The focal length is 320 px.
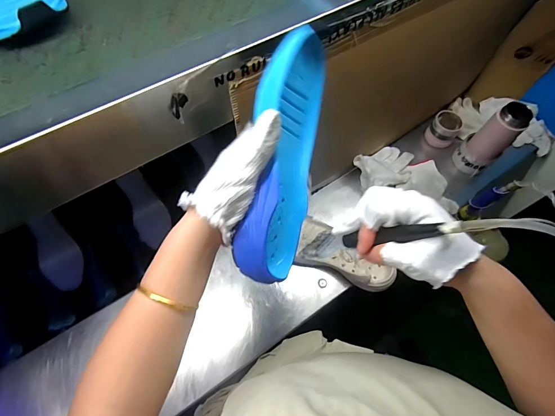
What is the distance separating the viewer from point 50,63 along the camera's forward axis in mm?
319

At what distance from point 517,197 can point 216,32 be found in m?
0.976

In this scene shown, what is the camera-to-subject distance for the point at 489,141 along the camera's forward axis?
684mm

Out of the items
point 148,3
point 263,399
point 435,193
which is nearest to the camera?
point 263,399

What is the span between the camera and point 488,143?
689mm

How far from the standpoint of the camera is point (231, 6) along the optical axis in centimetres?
36.6

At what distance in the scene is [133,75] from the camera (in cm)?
30.8

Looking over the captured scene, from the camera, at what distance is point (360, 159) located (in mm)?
709

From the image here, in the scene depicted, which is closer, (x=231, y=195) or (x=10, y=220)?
(x=231, y=195)

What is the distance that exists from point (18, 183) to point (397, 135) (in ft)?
2.578

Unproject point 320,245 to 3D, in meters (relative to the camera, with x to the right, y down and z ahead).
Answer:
(0.047, 0.041, 0.352)

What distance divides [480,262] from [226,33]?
32.9 centimetres

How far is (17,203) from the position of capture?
0.513 metres

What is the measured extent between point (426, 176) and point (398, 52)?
0.913 feet

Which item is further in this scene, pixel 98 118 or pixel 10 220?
pixel 98 118

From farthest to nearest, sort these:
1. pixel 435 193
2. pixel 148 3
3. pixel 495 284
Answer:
pixel 435 193, pixel 148 3, pixel 495 284

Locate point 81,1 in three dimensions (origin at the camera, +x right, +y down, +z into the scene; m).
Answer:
(-0.220, -0.233, 0.362)

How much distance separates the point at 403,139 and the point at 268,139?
648 mm

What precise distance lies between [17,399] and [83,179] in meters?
0.397

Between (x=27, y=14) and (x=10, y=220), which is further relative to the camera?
(x=10, y=220)

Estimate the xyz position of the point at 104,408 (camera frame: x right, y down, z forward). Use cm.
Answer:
(-13.7, 15.9, 25.5)

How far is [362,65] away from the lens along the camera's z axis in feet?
2.258

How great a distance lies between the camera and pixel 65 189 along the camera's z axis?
0.598 metres
